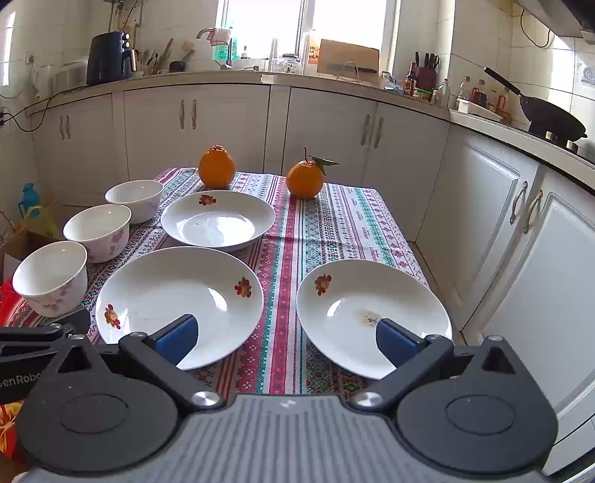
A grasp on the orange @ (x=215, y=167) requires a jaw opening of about 80 mm.
